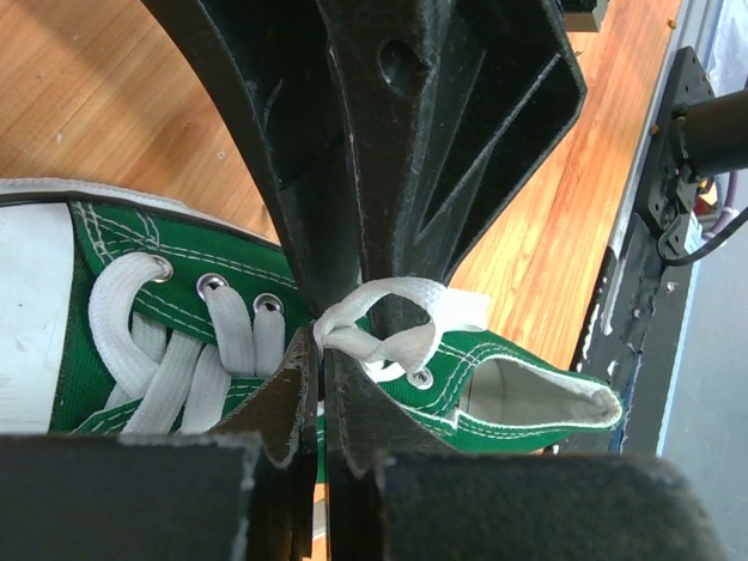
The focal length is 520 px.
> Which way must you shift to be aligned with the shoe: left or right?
Left.
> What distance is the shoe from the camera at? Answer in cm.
12.3 cm.
